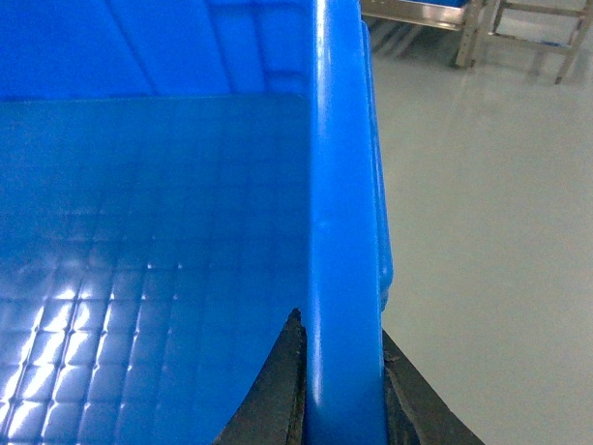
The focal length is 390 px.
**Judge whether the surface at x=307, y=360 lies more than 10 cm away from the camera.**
no

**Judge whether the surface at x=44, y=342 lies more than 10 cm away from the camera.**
yes

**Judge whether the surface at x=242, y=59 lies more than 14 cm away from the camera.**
yes

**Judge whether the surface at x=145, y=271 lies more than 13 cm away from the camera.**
yes

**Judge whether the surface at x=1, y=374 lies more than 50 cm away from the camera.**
no

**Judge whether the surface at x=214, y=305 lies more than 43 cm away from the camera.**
no

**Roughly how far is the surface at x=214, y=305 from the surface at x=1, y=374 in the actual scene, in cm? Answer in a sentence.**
My estimate is 13.9 cm.

